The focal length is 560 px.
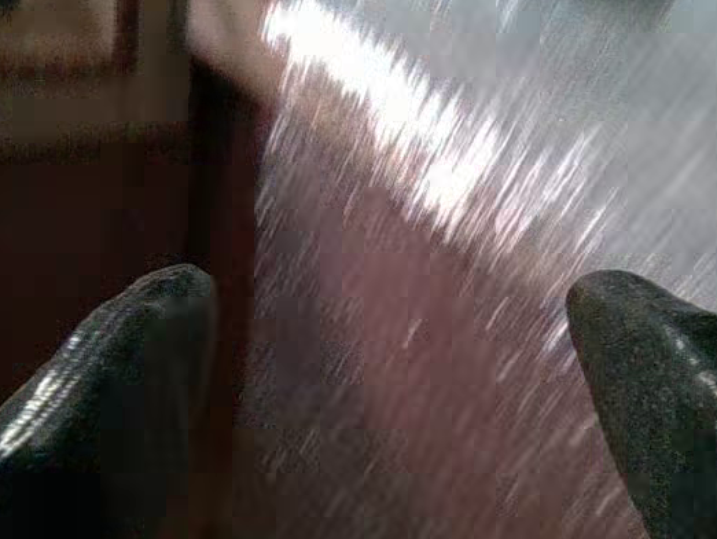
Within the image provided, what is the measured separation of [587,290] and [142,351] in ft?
0.238

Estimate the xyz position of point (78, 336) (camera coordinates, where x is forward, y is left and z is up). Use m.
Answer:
(0.072, 0.036, -0.009)

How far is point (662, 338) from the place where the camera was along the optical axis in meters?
0.073

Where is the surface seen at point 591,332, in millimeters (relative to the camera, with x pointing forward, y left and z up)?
(94, -40, -11)

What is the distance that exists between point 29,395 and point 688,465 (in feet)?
0.261

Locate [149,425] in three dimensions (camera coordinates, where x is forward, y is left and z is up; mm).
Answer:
(72, 27, -20)

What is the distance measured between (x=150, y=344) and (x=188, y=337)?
0.040ft

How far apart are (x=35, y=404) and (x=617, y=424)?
80 millimetres

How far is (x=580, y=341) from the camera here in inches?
3.90

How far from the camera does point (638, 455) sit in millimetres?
79

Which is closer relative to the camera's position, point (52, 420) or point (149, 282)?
point (52, 420)

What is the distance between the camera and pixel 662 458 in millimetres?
74

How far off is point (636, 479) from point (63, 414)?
7.6cm

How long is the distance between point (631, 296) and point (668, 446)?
23mm

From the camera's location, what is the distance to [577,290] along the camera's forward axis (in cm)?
10.0

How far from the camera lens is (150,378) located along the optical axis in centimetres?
7.2

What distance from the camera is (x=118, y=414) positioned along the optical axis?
0.215 feet

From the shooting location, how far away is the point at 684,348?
7.0cm

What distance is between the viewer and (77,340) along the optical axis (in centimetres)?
7.0
